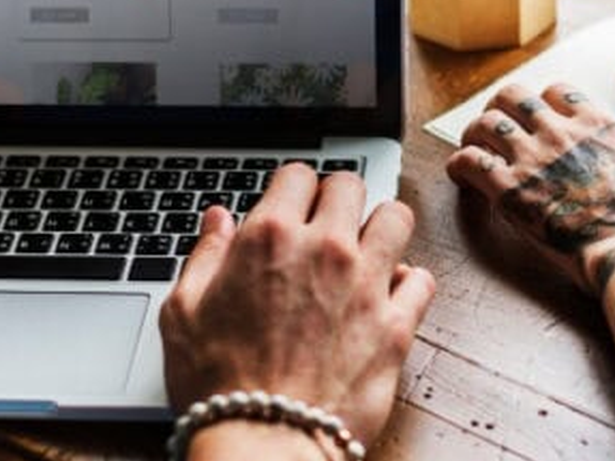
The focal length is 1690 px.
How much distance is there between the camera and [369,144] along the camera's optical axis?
40.9 inches

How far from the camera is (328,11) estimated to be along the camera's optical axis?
40.6 inches

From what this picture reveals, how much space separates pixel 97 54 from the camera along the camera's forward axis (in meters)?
1.05

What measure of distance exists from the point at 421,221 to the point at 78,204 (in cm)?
21

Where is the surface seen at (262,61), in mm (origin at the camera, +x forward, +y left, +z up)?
(1044, 28, 105)

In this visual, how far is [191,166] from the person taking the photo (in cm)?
103

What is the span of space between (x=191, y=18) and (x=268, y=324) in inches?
10.5

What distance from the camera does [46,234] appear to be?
0.99 metres

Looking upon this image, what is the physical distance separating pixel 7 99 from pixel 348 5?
223mm

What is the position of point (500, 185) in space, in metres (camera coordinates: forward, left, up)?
(1.00, -0.11, 0.03)

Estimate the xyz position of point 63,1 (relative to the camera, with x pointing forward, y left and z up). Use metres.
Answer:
(1.05, 0.15, 0.14)

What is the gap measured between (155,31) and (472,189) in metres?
0.22

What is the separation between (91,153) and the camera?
1.05 meters

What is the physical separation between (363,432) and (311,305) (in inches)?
2.8

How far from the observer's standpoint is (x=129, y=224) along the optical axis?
992mm

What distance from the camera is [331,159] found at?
103 centimetres

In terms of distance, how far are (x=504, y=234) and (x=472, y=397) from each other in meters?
0.15

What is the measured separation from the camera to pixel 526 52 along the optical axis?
1171 mm
